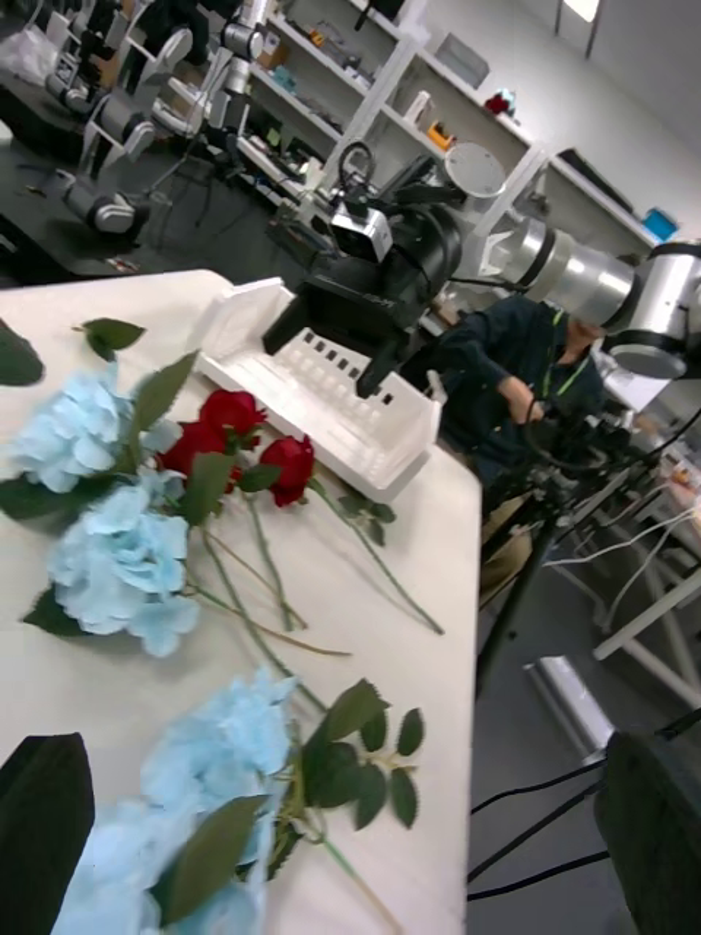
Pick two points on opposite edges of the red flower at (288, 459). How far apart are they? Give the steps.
Physical size ~ 7.6 cm
Edge pixels: (280, 438), (302, 496)
Apparent size = sqrt((302 - 280)**2 + (496 - 438)**2) = 62 px
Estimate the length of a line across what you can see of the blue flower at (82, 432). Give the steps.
Physical size ~ 6.9 cm
Edge pixels: (51, 398), (112, 465)
Apparent size = sqrt((112 - 51)**2 + (465 - 398)**2) = 91 px
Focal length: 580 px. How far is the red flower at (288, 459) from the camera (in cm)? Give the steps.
Distance = focal length * physical size / apparent size = 580 * 7.6 / 62 = 71.1 cm
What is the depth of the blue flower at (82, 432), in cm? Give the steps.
Distance = focal length * physical size / apparent size = 580 * 6.9 / 91 = 44.0 cm
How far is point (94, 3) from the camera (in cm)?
203.9
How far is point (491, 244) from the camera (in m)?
0.630
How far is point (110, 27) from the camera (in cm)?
206.9
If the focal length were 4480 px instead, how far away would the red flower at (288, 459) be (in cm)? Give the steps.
Distance = focal length * physical size / apparent size = 4480 * 7.6 / 62 = 549.2 cm
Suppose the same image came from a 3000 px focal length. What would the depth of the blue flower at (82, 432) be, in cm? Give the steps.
Distance = focal length * physical size / apparent size = 3000 * 6.9 / 91 = 227.5 cm
